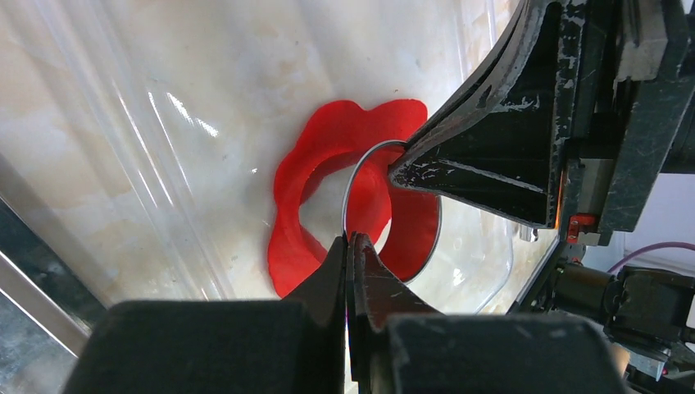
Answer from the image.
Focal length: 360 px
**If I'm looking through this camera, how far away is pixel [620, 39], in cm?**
Close to 7.9 centimetres.

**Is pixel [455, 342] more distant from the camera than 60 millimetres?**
no

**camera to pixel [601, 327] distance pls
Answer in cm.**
Around 39.3 centimetres.

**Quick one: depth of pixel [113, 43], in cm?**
12.7 centimetres, roughly.

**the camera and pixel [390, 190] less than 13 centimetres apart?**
no

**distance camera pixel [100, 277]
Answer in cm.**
The depth is 13.7 centimetres.

